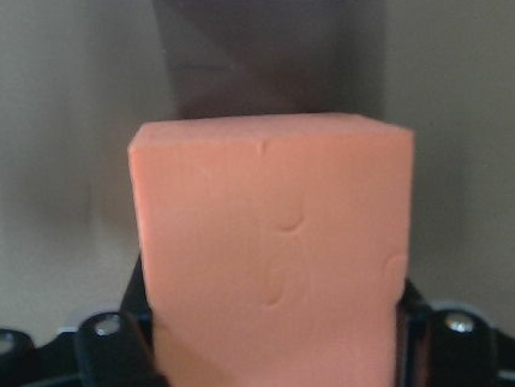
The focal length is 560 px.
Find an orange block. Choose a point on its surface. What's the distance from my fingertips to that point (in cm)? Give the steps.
Where the fingertips would meet: pixel (263, 272), depth ≈ 15.9 cm
Orange block: pixel (274, 216), depth ≈ 12.0 cm
Forward = object depth - fingertip depth = 12.0 - 15.9 = -3.9 cm
Right of the fingertips ≈ -0.1 cm
Down from the fingertips ≈ -2.1 cm
Total distance = sqrt(forward^2 + right^2 + down^2) = sqrt((-3.9)^2 + (-0.1)^2 + (-2.1)^2) = 4.4 cm
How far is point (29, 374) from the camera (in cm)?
10.2
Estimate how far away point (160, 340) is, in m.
0.122
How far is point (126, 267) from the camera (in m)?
0.180
